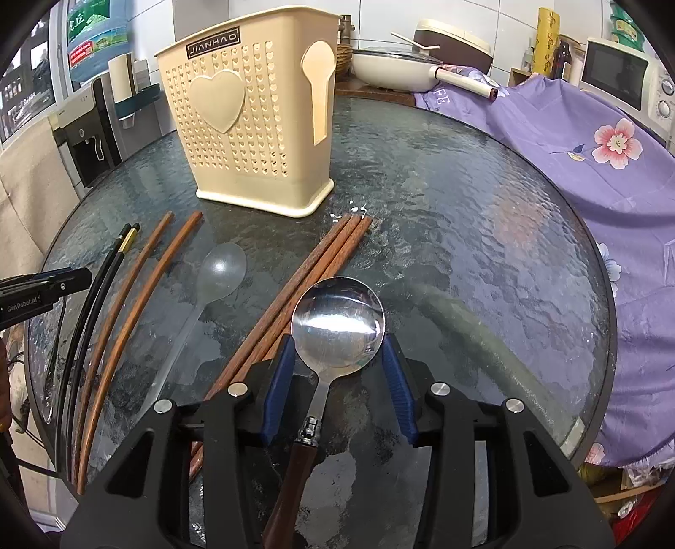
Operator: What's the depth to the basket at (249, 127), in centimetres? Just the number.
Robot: 15.7
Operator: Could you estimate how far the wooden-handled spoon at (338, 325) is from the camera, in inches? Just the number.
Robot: 5.0
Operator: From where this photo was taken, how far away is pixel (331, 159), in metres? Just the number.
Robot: 0.279
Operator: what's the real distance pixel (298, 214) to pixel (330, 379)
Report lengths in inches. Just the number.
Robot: 5.2
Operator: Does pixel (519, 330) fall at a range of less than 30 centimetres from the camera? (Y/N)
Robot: Y.
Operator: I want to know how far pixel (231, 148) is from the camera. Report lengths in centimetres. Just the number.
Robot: 17.4
